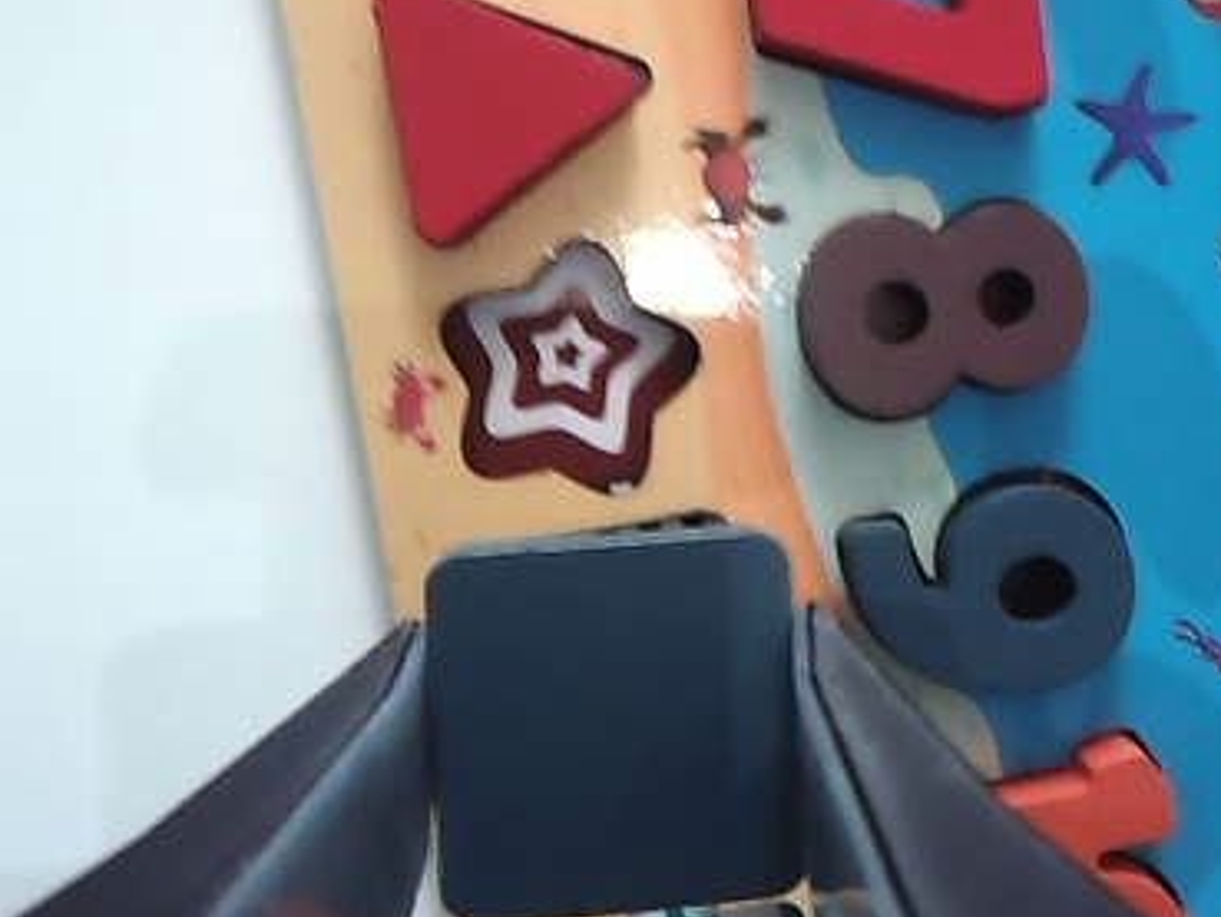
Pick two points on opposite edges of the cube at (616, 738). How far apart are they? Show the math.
True size ≈ 2.9 cm
Opposite edges: (595, 535), (634, 911)
Size in the image = √((634 - 595)² + (911 - 535)²) = 378 px
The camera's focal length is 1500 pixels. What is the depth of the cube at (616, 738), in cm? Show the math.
Distance from the camera = focal length × true size / size in the image = 1500 × 2.9 / 378 = 11.5 cm
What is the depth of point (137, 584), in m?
0.210
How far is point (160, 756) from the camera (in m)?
0.212
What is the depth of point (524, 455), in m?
0.212
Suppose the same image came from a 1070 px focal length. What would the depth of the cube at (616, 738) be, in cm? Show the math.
Distance from the camera = focal length × true size / size in the image = 1070 × 2.9 / 378 = 8.2 cm
